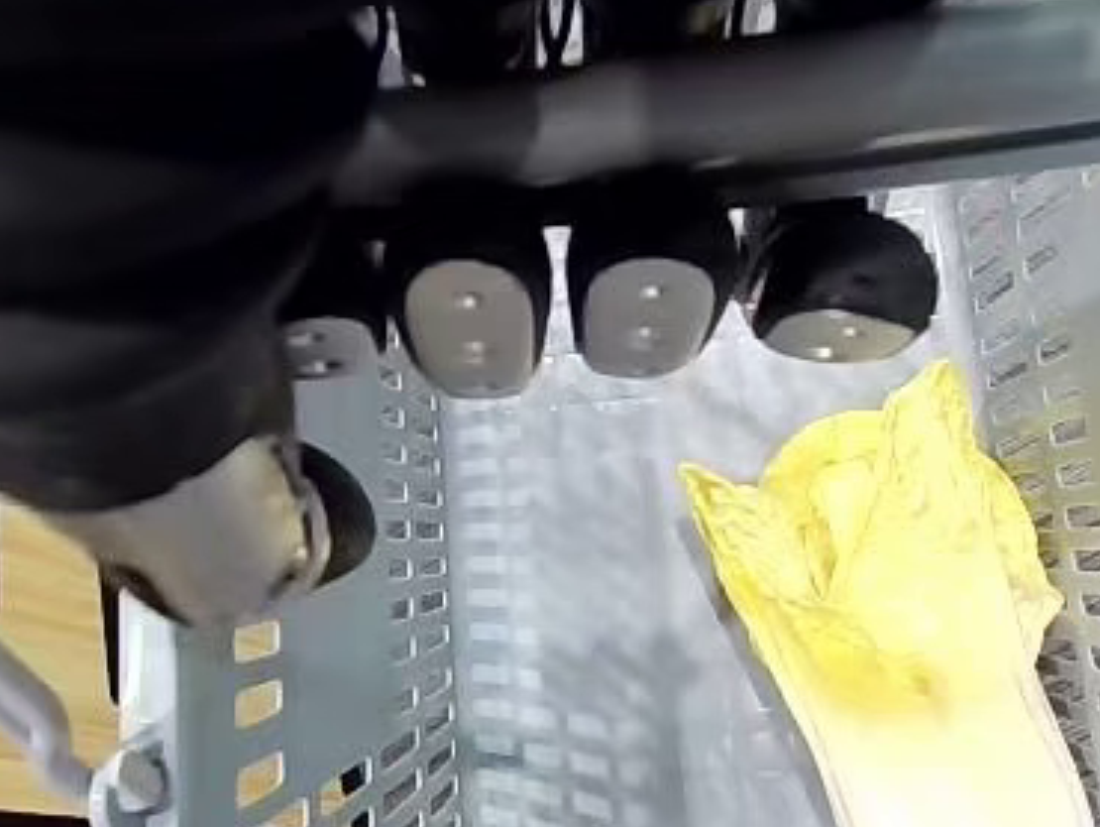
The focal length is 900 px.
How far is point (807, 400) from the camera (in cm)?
32.7
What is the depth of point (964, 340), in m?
0.309
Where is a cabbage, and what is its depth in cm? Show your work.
Location: (926, 661)
Edges: (805, 740), (1042, 644)
Size in pixels = √((1042 - 805)² + (740 - 644)²) = 256 px
Physical size ≈ 7.4 cm
Distance from the camera = focal length × physical size / size in pixels = 900 × 7.4 / 256 = 26.0 cm
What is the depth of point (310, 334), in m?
0.094
